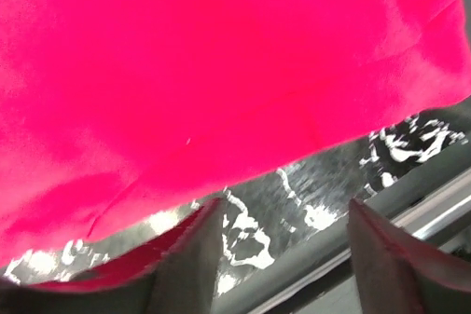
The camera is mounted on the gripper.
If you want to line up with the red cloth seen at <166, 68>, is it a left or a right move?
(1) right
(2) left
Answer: 2
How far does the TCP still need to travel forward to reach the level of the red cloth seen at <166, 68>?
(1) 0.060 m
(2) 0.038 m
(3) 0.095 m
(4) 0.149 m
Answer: 2
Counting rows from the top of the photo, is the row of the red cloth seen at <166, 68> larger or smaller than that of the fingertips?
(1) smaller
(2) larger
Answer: 1
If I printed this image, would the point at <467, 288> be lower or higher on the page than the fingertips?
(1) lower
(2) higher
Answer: 1
